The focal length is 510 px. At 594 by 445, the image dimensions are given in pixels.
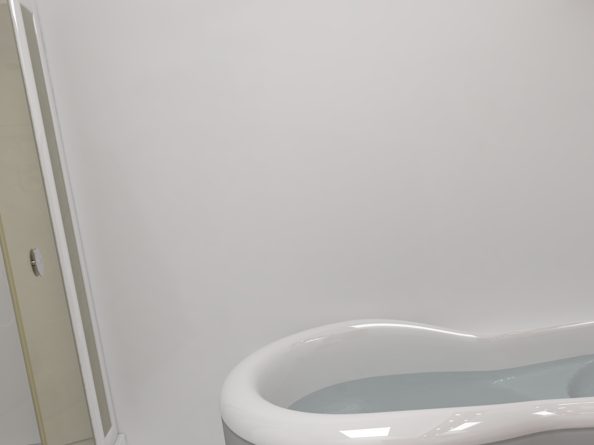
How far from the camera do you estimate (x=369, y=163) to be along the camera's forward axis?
2204 mm

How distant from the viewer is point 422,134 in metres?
2.18

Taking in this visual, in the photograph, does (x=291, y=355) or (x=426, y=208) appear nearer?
(x=291, y=355)

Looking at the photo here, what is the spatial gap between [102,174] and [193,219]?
452mm

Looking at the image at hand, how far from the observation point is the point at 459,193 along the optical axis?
7.19 ft

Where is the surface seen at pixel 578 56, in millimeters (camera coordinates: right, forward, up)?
(1153, 2106, 681)

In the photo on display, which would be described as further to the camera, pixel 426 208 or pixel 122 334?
pixel 122 334

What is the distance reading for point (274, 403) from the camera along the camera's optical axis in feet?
6.05

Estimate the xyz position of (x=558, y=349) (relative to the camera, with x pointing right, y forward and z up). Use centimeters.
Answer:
(100, 197, -49)

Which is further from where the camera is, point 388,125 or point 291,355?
point 388,125

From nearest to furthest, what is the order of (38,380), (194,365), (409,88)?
1. (38,380)
2. (409,88)
3. (194,365)

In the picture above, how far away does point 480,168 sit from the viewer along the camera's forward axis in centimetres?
217

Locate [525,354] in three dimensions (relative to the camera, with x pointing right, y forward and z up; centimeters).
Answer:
(87, 197, -51)

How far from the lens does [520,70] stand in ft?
6.98

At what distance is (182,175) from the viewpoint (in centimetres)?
226

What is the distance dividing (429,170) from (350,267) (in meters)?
0.54

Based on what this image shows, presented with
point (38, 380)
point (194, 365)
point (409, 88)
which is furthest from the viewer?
point (194, 365)

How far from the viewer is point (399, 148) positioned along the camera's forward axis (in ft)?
7.19

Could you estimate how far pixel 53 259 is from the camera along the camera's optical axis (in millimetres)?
2027

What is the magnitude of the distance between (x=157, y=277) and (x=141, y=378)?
1.57ft

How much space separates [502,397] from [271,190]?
1.20m

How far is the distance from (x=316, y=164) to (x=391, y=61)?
53cm

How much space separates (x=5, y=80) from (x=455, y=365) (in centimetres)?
202
